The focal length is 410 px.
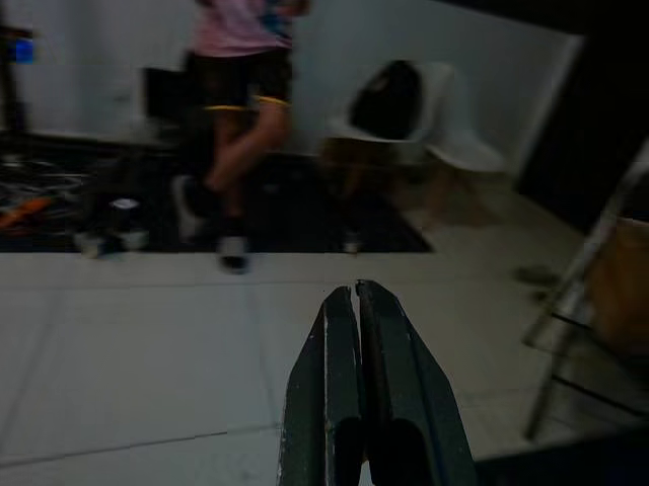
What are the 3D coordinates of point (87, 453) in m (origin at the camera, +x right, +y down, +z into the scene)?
(-0.497, 0.453, 0.860)

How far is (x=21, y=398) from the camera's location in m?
0.925

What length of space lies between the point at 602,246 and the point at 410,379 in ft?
3.781

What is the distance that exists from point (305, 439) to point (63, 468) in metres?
1.024

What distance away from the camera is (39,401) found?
92.7cm

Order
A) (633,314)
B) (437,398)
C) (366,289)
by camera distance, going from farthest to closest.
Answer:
1. (633,314)
2. (366,289)
3. (437,398)

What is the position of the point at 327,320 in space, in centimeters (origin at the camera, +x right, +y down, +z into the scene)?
(0.0, 1.8, 8.7)

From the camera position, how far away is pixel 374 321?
0.284 ft

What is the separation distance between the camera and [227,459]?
890 millimetres

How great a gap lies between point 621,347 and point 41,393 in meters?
1.259

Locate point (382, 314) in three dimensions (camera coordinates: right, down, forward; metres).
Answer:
(0.012, 0.017, 0.089)

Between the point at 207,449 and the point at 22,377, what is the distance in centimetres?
47.4

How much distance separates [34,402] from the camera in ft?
3.028

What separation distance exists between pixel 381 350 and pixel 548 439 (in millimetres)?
1215

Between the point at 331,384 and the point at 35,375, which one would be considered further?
the point at 35,375

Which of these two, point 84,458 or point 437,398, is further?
point 84,458

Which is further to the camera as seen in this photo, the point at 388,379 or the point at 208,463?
the point at 208,463

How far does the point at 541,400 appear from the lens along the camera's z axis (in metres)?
1.041

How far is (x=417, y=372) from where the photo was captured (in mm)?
73

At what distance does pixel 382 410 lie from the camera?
0.069 m

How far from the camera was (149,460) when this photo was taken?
0.866 metres

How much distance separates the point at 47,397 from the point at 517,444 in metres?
1.125

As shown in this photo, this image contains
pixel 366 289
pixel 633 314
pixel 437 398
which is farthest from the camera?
pixel 633 314
